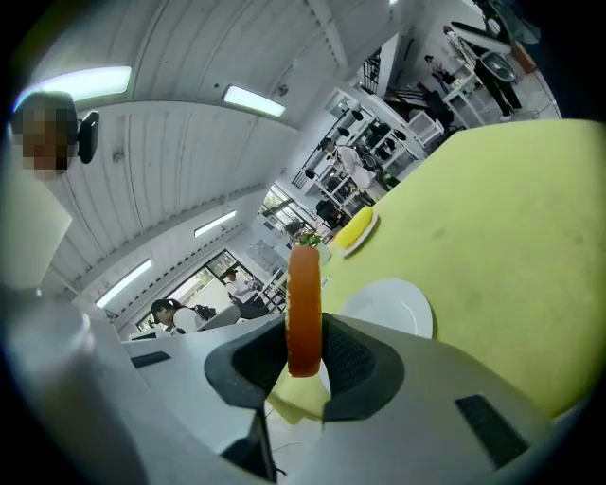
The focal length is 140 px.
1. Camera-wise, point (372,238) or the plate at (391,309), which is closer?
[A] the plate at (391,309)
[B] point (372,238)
A
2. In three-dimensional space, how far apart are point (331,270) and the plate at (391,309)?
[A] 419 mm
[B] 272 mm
B
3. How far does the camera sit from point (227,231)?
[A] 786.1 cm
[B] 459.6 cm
B
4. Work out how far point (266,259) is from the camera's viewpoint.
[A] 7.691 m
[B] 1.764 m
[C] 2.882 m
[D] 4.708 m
D
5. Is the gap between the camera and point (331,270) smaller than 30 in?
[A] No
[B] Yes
B
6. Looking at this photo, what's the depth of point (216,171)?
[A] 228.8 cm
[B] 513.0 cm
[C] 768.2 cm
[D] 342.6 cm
A
